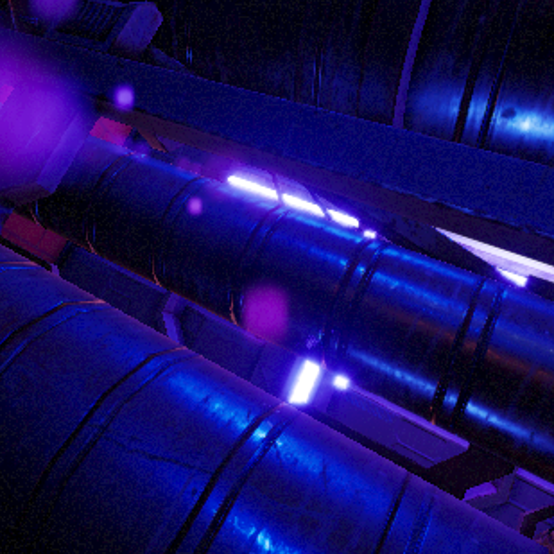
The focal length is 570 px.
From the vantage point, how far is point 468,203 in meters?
1.67

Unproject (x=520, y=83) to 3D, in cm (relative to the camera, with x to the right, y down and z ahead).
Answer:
(89, -74, 225)

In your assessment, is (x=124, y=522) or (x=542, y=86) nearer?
(x=124, y=522)

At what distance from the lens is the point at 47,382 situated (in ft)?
7.10

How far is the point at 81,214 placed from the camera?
3.18 metres

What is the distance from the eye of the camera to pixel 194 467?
201 cm

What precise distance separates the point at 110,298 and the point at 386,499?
8493 mm

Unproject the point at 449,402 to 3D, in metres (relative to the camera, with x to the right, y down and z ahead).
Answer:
(0.65, 0.47, 2.64)

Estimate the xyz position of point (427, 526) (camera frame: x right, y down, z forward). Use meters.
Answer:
(0.42, 0.71, 2.04)

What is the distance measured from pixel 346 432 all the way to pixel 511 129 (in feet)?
6.15

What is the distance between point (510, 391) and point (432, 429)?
6.27 metres

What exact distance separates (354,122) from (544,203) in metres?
0.54

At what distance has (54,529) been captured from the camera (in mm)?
1932

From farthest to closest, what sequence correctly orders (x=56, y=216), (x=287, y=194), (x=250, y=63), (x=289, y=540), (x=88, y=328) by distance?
(x=287, y=194), (x=56, y=216), (x=250, y=63), (x=88, y=328), (x=289, y=540)

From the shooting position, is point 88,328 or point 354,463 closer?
point 354,463

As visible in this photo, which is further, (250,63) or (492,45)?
(250,63)

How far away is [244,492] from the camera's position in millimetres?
1968

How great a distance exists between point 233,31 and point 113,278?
26.2ft

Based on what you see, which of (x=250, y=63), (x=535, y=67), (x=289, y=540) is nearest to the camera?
(x=289, y=540)

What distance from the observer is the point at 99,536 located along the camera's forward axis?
74.8 inches

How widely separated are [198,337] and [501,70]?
25.2 feet

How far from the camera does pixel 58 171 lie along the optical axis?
214 cm

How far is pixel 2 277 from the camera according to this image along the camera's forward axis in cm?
258
